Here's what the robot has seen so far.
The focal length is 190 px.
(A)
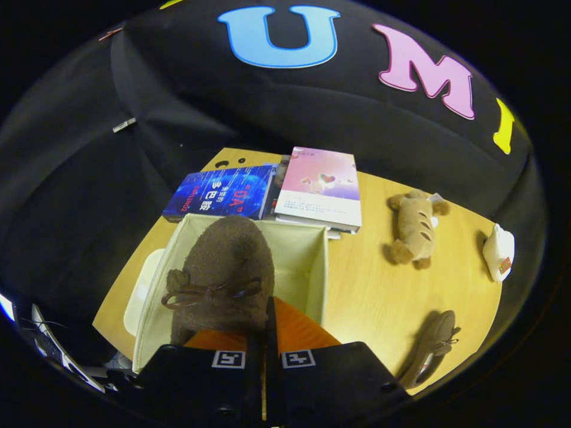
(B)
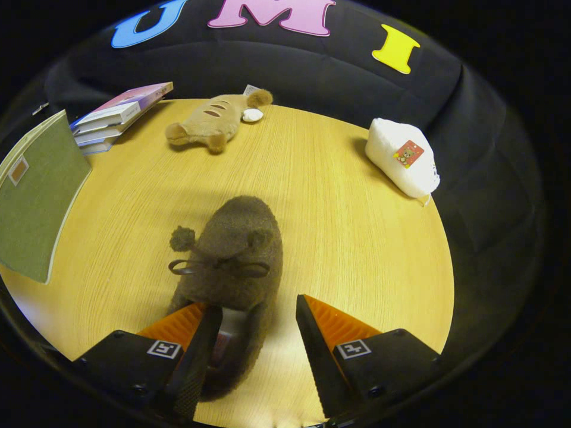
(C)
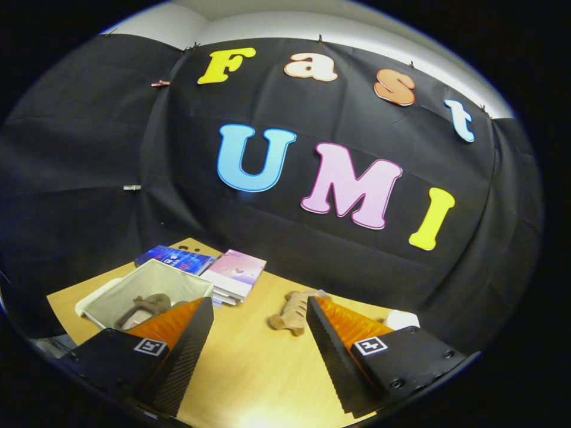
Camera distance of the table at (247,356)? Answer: 36.0 cm.
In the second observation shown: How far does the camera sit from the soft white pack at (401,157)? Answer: 28.2 cm.
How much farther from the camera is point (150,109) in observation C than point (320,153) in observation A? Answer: 36.4 cm.
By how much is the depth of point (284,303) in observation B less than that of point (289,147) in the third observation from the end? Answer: 48.3 cm.
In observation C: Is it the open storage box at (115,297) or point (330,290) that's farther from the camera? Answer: Point (330,290).
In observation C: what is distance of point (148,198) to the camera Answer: 98.4 cm.
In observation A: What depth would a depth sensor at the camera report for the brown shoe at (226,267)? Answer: 12.4 cm.
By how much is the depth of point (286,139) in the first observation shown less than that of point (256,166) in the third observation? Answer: 16.9 cm.
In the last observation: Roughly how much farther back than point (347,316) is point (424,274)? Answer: 60.3 cm.
